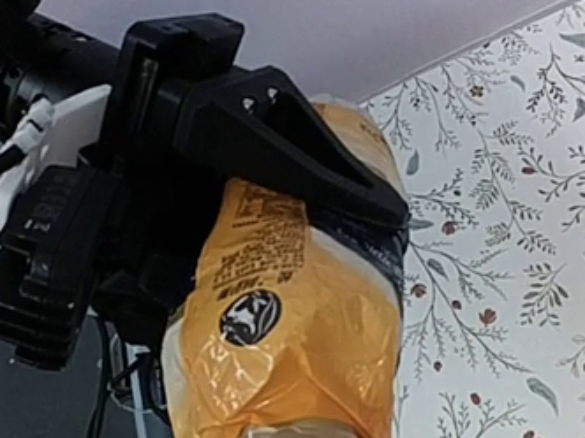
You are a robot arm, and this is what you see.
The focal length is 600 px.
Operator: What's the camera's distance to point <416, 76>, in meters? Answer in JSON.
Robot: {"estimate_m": 0.55}
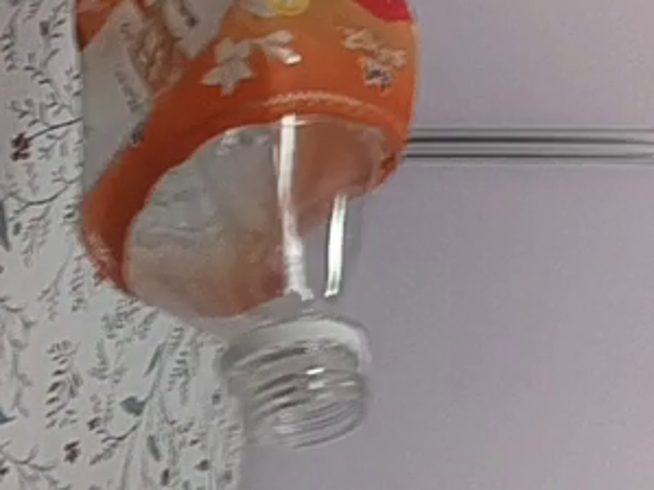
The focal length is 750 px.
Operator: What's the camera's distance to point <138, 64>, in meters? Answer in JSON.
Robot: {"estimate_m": 0.18}
